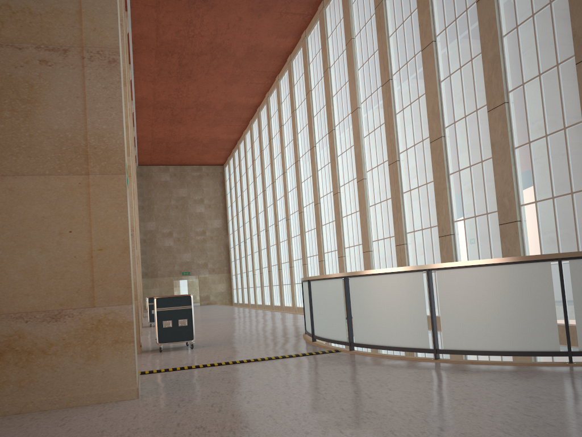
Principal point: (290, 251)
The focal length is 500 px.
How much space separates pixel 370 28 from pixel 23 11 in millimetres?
18323

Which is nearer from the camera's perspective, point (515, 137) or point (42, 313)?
point (42, 313)

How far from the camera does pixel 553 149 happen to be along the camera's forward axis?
1330cm

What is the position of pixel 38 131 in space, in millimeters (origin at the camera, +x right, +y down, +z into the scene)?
(-3890, -1842, 7743)

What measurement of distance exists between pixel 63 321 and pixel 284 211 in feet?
102

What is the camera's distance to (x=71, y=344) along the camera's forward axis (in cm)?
759

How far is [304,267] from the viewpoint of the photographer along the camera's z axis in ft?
111

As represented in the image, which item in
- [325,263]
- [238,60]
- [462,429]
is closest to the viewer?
[462,429]

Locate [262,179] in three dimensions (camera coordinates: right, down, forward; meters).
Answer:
(-2.45, -6.27, 43.83)

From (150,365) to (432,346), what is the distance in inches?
466

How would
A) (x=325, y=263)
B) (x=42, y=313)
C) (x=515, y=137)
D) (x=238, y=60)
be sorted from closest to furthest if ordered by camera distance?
1. (x=42, y=313)
2. (x=515, y=137)
3. (x=325, y=263)
4. (x=238, y=60)

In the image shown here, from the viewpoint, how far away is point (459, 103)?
17.0m

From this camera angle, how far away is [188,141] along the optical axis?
52.6m

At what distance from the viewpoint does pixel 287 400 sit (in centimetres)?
691

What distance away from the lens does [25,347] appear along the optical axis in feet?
24.3

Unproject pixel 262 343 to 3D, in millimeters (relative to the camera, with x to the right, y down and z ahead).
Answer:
(-798, 2605, 14273)

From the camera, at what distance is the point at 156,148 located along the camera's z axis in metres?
54.0

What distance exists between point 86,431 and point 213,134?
155ft

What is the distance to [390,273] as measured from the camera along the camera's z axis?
32.9 feet

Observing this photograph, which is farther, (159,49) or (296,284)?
(296,284)

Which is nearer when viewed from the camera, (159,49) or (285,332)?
(285,332)

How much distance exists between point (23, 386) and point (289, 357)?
5.33 metres

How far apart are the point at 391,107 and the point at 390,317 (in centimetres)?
1356
